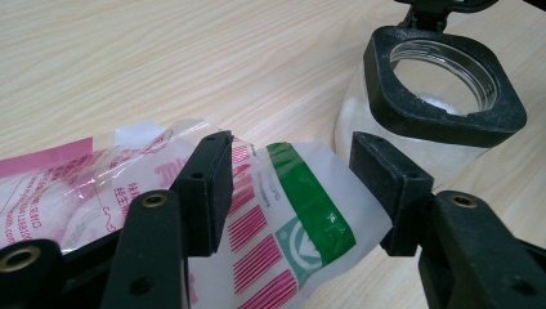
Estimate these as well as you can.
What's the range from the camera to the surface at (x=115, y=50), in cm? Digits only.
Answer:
25.1
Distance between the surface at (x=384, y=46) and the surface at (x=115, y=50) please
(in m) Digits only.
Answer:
0.228
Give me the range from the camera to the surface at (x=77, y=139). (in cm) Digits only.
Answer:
19.8
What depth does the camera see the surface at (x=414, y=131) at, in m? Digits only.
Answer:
0.133
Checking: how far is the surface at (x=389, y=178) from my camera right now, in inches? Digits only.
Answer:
3.1
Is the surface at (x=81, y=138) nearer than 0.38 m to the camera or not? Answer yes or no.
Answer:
yes
